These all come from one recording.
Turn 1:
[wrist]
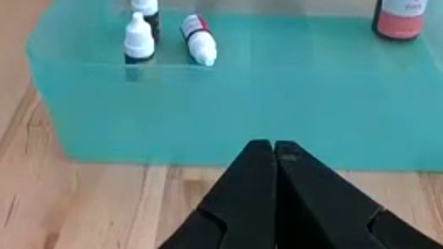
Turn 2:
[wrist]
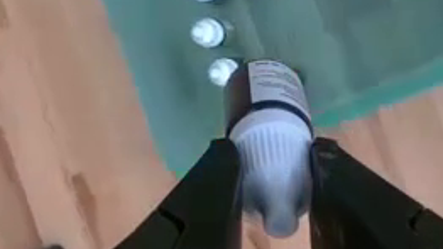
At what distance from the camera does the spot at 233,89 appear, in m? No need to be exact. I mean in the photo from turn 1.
Somewhere near 0.25 m.
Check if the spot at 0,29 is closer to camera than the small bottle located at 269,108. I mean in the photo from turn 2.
No.
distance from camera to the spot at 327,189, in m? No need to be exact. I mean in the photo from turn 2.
The depth is 0.08 m.
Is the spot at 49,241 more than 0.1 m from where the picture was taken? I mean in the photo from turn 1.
Yes.
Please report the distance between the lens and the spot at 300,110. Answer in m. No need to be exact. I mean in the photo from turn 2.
The depth is 0.11 m.
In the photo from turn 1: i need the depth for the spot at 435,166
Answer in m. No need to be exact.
0.29 m from the camera.
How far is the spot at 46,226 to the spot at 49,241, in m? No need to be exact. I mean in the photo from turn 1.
About 0.01 m.
